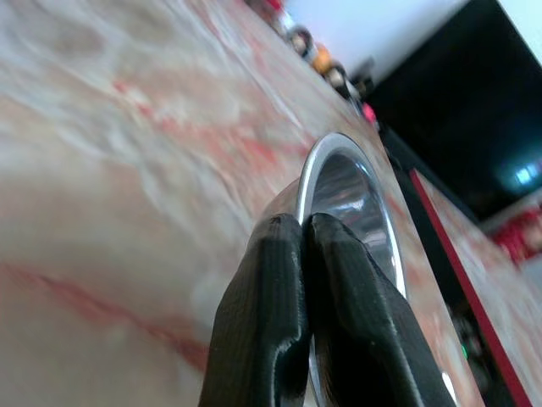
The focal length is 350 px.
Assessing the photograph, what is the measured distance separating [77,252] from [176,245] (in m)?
0.06

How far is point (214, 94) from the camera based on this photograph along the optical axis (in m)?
0.35

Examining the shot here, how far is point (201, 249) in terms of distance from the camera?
0.688 ft

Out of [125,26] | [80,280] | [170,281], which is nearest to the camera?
[80,280]

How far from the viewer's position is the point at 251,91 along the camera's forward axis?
431mm

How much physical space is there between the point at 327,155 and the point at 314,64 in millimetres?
860

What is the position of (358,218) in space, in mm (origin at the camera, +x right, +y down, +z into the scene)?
(45, 8, 187)

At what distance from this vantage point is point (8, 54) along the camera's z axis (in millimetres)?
197

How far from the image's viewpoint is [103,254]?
0.537ft

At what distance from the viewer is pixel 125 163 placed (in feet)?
0.69

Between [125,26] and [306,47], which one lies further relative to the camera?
[306,47]

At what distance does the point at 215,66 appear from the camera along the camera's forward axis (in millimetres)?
402

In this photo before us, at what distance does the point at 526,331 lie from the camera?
0.67 meters

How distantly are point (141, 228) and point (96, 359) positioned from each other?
73mm

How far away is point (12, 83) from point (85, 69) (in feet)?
0.19

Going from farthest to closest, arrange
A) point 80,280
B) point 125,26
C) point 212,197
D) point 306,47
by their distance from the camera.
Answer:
point 306,47
point 125,26
point 212,197
point 80,280

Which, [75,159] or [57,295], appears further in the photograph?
[75,159]

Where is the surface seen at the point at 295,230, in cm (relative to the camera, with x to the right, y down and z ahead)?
(0.5, 0.7, 8.6)

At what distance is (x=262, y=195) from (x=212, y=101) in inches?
4.57

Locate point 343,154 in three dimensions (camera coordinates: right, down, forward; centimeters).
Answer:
(3.1, -2.2, 15.6)

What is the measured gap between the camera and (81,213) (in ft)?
0.55

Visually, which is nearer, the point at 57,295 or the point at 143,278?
the point at 57,295

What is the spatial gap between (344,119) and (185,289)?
0.62m
